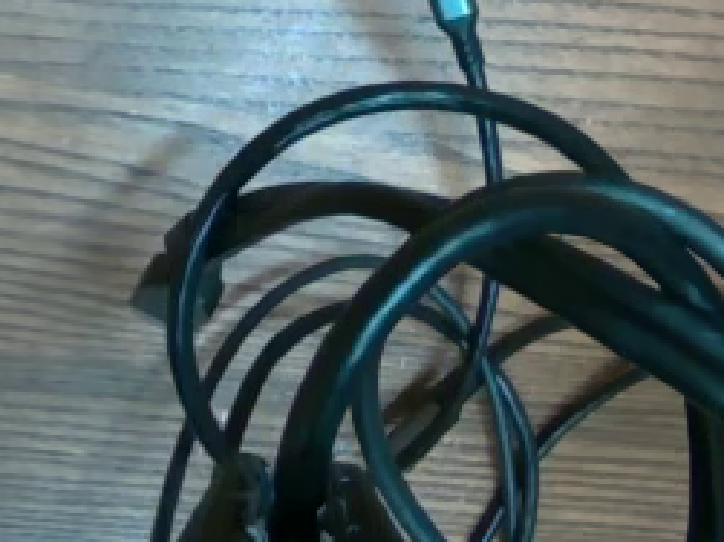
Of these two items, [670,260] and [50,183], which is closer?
[670,260]

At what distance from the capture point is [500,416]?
0.282 metres

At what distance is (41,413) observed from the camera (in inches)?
9.85

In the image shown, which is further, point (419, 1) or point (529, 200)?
point (419, 1)

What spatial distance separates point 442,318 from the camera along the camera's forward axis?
276 mm

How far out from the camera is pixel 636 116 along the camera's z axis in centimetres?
29.0

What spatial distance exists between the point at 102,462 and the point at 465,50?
0.153 meters

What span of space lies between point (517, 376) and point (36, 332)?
5.48 inches

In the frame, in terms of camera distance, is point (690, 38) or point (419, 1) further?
point (690, 38)

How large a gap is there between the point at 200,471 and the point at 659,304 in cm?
18.6

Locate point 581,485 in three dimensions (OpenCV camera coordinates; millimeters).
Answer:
(66, 64, 296)

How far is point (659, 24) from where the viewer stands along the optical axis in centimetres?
28.9

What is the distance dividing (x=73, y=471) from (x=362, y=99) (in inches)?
4.96

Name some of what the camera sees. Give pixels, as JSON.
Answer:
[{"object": "tangled cables", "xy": [540, 292]}]

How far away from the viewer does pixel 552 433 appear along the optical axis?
0.951 ft

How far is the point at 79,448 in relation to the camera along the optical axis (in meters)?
0.254

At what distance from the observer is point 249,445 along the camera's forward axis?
0.267 metres

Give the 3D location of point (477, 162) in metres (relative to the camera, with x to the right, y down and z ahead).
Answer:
(0.033, -0.032, 0.277)
